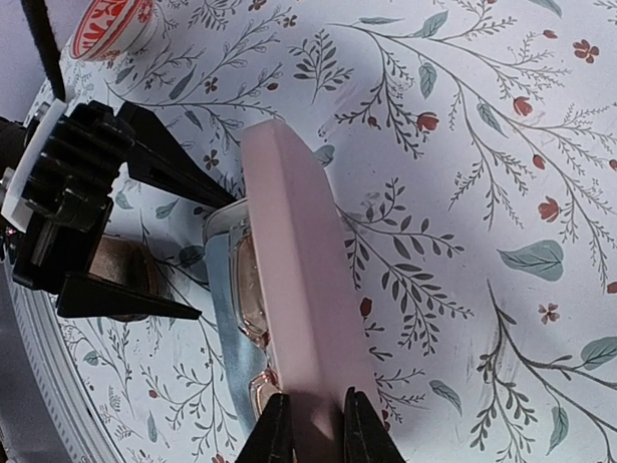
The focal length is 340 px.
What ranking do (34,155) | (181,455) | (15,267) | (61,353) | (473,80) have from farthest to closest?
(61,353)
(181,455)
(473,80)
(15,267)
(34,155)

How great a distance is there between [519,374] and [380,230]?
10.2 cm

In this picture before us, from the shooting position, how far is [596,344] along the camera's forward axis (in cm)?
11.8

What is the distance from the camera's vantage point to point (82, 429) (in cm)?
27.4

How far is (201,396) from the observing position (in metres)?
0.208

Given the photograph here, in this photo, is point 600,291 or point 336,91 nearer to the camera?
point 600,291

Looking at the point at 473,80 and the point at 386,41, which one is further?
the point at 386,41

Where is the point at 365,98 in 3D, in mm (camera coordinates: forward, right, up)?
(183, 32, 76)

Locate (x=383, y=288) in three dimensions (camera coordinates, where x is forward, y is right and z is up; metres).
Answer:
(0.167, 0.038, -0.028)

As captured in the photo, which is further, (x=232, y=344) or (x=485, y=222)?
(x=232, y=344)

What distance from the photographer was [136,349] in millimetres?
240

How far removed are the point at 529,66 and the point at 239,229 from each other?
0.617ft

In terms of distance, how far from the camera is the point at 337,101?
0.190 m

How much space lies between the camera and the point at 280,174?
106 millimetres

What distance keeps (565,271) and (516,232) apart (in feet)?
0.105

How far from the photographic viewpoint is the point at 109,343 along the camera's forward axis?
0.257 meters

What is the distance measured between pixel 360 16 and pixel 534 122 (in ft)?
0.415

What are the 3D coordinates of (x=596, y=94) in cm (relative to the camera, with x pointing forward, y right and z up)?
(12.7, 15.3, 7.3)

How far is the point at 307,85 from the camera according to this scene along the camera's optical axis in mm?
200

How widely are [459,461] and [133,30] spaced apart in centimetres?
40.2

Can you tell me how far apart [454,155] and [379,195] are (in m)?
0.044

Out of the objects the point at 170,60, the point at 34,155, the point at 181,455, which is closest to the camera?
the point at 34,155

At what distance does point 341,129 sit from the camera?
187 mm
